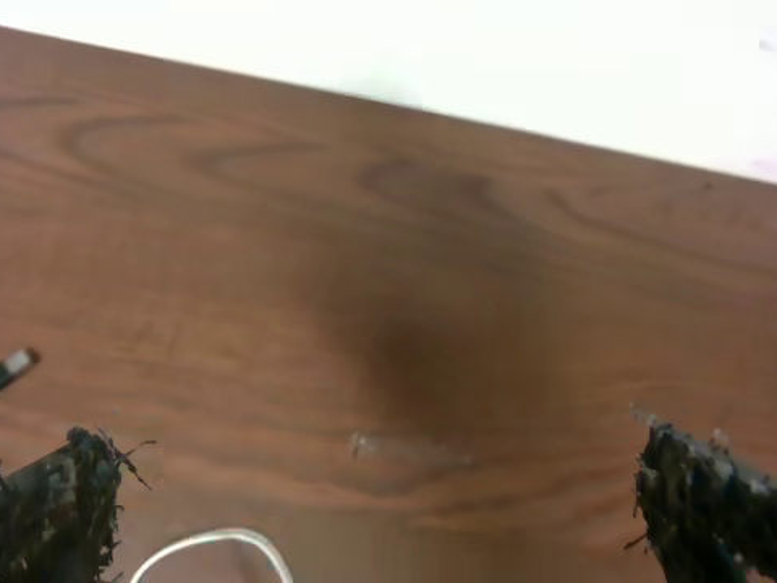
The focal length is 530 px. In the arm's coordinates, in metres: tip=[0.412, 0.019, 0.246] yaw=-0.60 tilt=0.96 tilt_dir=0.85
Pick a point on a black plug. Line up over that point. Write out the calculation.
Black plug: at (7, 371)
Going straight down, the gripper lands at: (298, 556)
Error right in the image ≈ -0.190 m
Error up in the image ≈ 0.100 m
Image right, in the arm's axes = (cos(yaw), sin(yaw)) = (cos(-0.60), sin(-0.60)) = (0.825, -0.565)
Image up, in the arm's axes = (-sin(yaw), cos(yaw)) = (0.565, 0.825)
Move = error right · image right + error up · image up = -0.190 · (0.825, -0.565) + 0.100 · (0.565, 0.825) = (-0.100, 0.190) m
Target = tip + move = (0.412, 0.019) + (-0.100, 0.190) = (0.312, 0.209) m
Distance to move = √((-0.100)² + 0.190²) = 0.215 m
Lined up already (within 0.02 m)? 0.215 ≥ 0.02, so no
